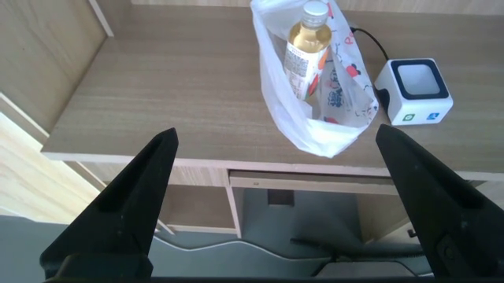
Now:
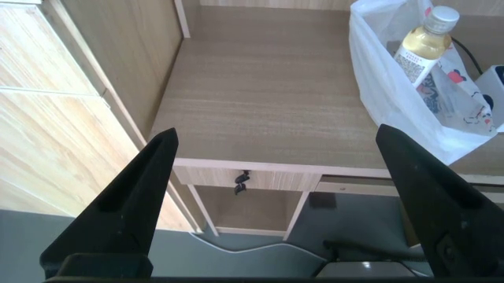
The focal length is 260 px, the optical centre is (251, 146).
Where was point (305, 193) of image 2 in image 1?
[228, 189]
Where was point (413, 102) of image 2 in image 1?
[288, 95]
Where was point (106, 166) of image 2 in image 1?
[23, 163]
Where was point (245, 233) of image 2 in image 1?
[199, 230]
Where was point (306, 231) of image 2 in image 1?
[262, 228]
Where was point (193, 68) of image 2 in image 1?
[109, 66]
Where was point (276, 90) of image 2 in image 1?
[186, 87]
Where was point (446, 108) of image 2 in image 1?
[347, 102]
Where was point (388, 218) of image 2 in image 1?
[345, 214]
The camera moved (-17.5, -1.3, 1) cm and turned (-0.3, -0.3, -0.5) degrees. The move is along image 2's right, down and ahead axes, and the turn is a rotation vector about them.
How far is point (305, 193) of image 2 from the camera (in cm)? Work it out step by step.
Same point in image 1: (228, 189)
Lens distortion: small
Without the rotation = (228, 189) rotated by (0.3, 0.3, 0.5) degrees = (229, 187)
Shift in x = 229 - 305 = -76 px
Pixels from centre = 229 - 251 = -22 px
Depth = (focal length · move right - pixels from centre · move ahead) / shift = (260 · (-17.5) - (-22) · 1) / (-76) = (-4550 - (-22)) / (-76) = -4528 / (-76) = 59.6 cm
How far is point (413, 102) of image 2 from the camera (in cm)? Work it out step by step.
Same point in image 1: (288, 95)
Lens distortion: small
Without the rotation = (288, 95) rotated by (0.3, 0.3, 0.5) degrees = (290, 94)
Shift in x = 290 - 413 = -123 px
Pixels from centre = 290 - 251 = 39 px
Depth = (focal length · move right - pixels from centre · move ahead) / shift = (260 · (-17.5) - 39 · 1) / (-123) = (-4550 - 39) / (-123) = -4589 / (-123) = 37.3 cm
